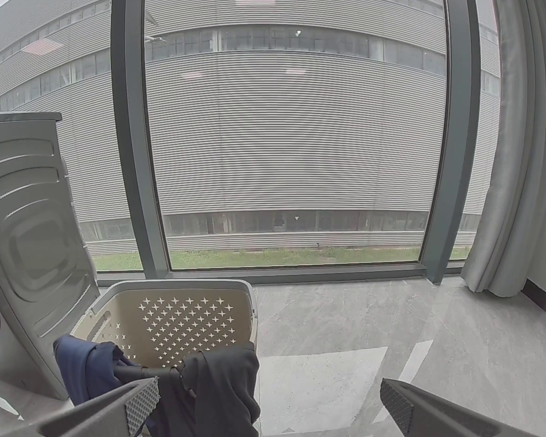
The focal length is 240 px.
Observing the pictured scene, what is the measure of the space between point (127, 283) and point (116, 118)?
67.7 cm

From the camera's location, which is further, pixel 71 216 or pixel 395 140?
pixel 395 140

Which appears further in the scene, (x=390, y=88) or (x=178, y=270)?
(x=178, y=270)

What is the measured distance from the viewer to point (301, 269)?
1.23 meters

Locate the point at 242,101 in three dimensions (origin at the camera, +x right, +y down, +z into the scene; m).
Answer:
(-0.127, -0.506, 1.002)

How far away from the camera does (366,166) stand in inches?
44.50

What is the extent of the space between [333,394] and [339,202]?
85.3 cm

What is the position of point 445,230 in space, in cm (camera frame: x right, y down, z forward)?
(89.6, 3.4, 110.6)

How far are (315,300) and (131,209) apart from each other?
2.977ft

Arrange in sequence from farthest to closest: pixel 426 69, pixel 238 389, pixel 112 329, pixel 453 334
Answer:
pixel 426 69
pixel 453 334
pixel 112 329
pixel 238 389

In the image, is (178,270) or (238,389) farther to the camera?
(178,270)

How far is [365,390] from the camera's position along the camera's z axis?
59.0cm

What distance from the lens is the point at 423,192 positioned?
1.19 metres

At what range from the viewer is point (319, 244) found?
4.058ft

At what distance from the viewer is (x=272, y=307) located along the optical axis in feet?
3.27

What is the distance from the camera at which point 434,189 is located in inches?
46.66

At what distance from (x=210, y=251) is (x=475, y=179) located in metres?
1.50

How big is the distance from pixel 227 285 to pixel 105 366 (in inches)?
12.67

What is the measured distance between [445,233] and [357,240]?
0.48m

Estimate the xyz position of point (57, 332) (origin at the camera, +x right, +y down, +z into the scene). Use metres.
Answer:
(-0.650, 0.315, 0.508)

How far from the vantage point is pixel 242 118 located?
3.362ft

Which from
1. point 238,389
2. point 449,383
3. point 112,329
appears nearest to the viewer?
point 238,389

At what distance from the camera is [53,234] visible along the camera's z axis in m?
0.56
